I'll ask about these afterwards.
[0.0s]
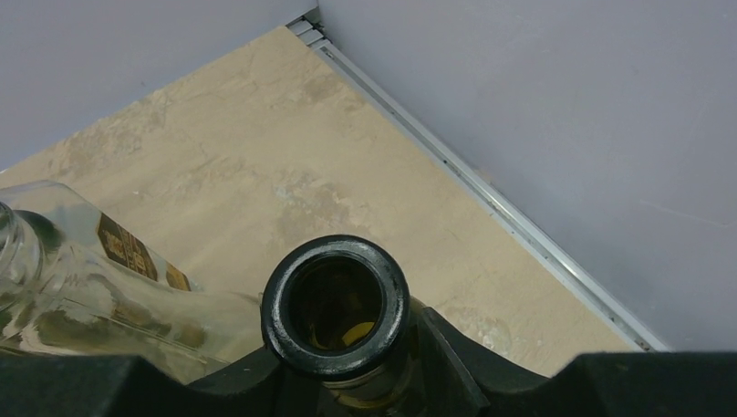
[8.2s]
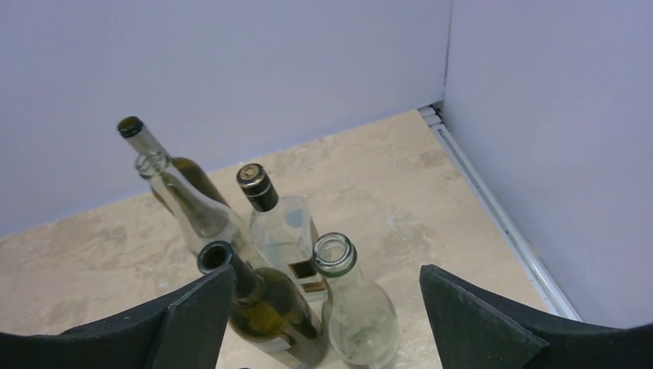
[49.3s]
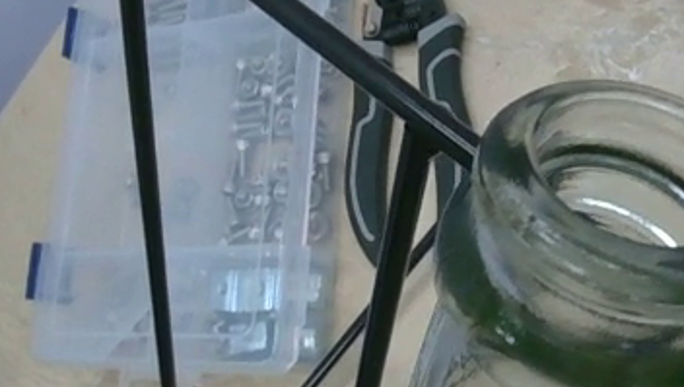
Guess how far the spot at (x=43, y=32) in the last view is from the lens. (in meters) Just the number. 0.538
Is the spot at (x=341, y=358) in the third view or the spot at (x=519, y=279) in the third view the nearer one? spot at (x=519, y=279) in the third view
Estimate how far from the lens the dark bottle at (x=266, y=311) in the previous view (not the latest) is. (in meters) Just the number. 0.312
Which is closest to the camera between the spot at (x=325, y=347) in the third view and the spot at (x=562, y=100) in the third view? spot at (x=562, y=100) in the third view
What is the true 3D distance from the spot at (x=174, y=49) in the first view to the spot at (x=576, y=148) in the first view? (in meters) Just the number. 0.501
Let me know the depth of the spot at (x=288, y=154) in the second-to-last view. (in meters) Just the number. 0.726
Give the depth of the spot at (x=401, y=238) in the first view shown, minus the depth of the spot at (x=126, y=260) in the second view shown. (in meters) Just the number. -0.229
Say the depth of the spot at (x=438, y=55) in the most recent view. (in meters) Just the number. 0.357
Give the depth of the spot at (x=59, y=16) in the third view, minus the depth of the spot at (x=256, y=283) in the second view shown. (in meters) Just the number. 0.242
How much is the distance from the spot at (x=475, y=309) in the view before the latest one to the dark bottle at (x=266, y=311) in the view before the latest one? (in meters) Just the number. 0.256
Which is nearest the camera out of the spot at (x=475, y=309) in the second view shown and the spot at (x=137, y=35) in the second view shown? spot at (x=475, y=309) in the second view shown
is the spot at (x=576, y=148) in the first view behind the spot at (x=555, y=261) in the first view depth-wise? no
